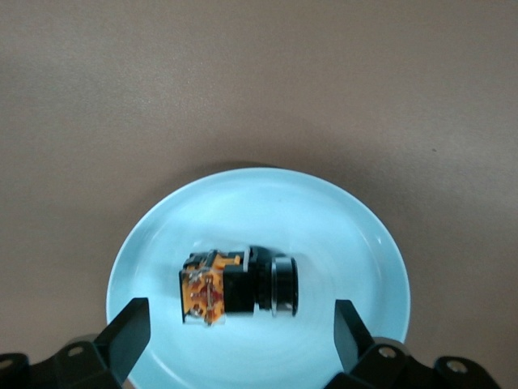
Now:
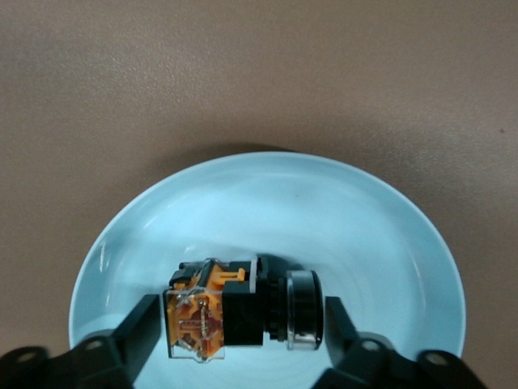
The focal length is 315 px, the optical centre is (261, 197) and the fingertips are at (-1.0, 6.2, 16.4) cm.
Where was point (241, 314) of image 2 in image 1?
[237, 289]
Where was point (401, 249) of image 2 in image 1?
[360, 241]
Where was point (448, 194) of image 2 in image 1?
[397, 198]
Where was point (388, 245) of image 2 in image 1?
[351, 238]
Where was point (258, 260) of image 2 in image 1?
[250, 250]
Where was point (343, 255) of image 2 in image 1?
[316, 246]
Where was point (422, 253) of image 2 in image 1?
[377, 245]
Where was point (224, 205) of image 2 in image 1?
[224, 208]
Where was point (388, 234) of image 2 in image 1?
[350, 230]
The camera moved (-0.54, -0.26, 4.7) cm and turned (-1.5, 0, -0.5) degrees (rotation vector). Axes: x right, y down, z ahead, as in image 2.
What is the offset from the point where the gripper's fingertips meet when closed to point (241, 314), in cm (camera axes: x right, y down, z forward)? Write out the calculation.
Match in image 1: (237, 289)
Lens distortion: small
With the camera's turn undone = (237, 289) rotated by (1.5, 0, 0.5) degrees = (236, 280)
Shift in y = 280 − 314 = -34 px
Pixels from centre = 280 − 197 = 83 px
Depth = (focal length × move down − pixels from centre × move ahead) / shift = (315 × (-0.26) − 83 × 4.7) / (-34) = (-81.9 − 390.1) / (-34) = -472 / (-34) = 13.9 cm
Right of the camera = (x − centre x) × depth / focal length = (241 − 261) × 13.9 / 315 = -0.9 cm
Down from the camera = (y − centre y) × depth / focal length = (314 − 197) × 13.9 / 315 = 5.2 cm
From the fingertips = (right, down, depth) − fingertips = (-0.9, 5.2, 13.9) − (-1.0, 6.2, 16.4) = (0.1, -1.0, -2.5) cm
Between the fingers? maybe
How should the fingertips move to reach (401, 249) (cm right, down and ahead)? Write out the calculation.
Match in image 1: (360, 241)
Lens distortion: small
With the camera's turn undone = (360, 241) rotated by (1.5, 0, 0.5) degrees = (359, 233)
Shift in x = 359 − 401 = -42 px
Pixels from centre = 359 − 261 = 98 px
Depth = (focal length × move right − pixels from centre × move ahead) / shift = (315 × (-0.54) − 98 × 4.7) / (-42) = (-170.1 − 460.6) / (-42) = -630.7 / (-42) = 15.0 cm
Right of the camera = (x − centre x) × depth / focal length = (401 − 261) × 15.0 / 315 = 6.7 cm
Down from the camera = (y − centre y) × depth / focal length = (249 − 197) × 15.0 / 315 = 2.5 cm
From the fingertips = (right, down, depth) − fingertips = (6.7, 2.5, 15.0) − (-1.0, 6.2, 16.4) = (7.7, -3.7, -1.4) cm
Between the fingers? no
